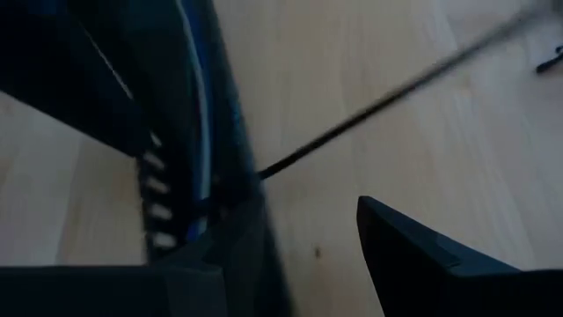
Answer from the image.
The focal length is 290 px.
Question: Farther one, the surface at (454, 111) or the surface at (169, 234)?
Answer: The surface at (454, 111)

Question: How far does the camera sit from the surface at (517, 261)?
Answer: 0.148 m

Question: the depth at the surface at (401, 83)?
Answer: 0.194 m

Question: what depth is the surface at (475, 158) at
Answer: 0.171 m

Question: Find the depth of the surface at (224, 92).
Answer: 0.194 m

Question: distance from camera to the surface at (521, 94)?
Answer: 0.187 m

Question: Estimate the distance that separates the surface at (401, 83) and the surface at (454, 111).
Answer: 0.038 m

